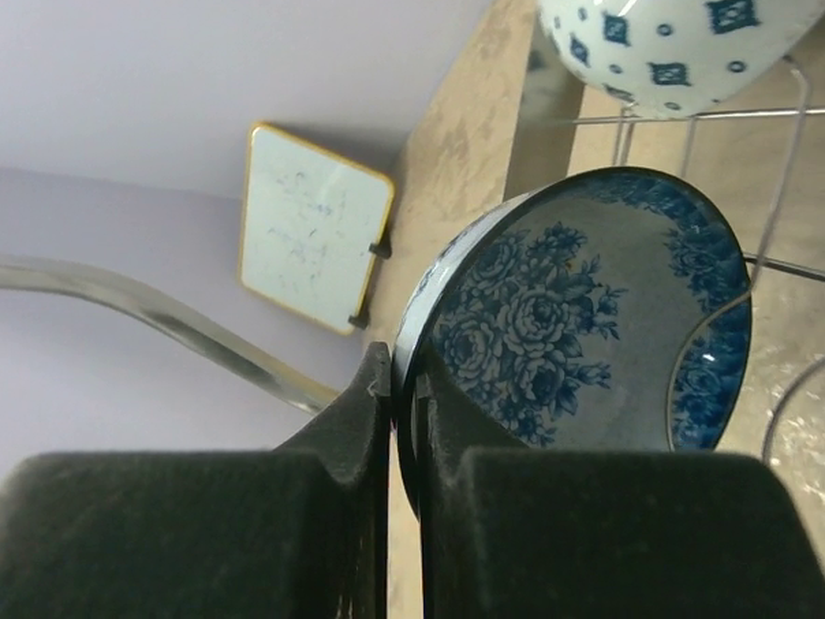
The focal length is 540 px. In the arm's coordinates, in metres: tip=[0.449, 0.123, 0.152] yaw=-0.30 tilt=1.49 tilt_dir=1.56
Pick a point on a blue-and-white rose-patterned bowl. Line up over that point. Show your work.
Blue-and-white rose-patterned bowl: pixel (563, 304)
Spot straight below the gripper: (538, 364)
Error right in the image ≈ 0.007 m
Error up in the image ≈ 0.017 m
Image right, in the arm's axes = (cos(yaw), sin(yaw)) = (cos(-0.30), sin(-0.30)) = (0.955, -0.296)
Image up, in the arm's axes = (-sin(yaw), cos(yaw)) = (0.296, 0.955)
Move = error right · image right + error up · image up = 0.007 · (0.955, -0.296) + 0.017 · (0.296, 0.955) = (0.012, 0.014) m
Goal = tip + move = (0.449, 0.123) + (0.012, 0.014) = (0.461, 0.137) m
Distance to move = √(0.012² + 0.014²) = 0.018 m
Lined up before moving (within 0.02 m)? 0.018 < 0.02, so yes
